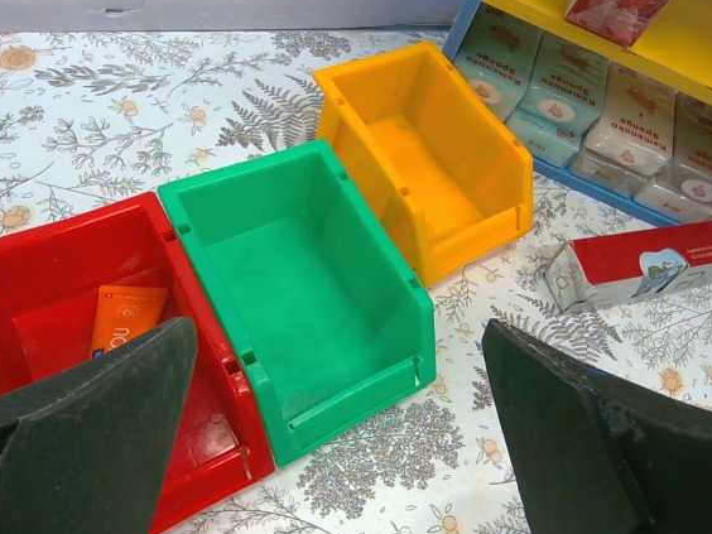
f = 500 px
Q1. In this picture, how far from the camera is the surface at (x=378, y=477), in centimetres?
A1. 32.8 cm

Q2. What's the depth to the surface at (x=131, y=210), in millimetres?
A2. 292 mm

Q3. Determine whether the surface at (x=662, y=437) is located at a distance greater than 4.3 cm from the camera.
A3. yes

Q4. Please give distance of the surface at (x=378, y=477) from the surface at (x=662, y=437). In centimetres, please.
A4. 28.6 cm

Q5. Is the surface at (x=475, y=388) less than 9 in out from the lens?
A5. no

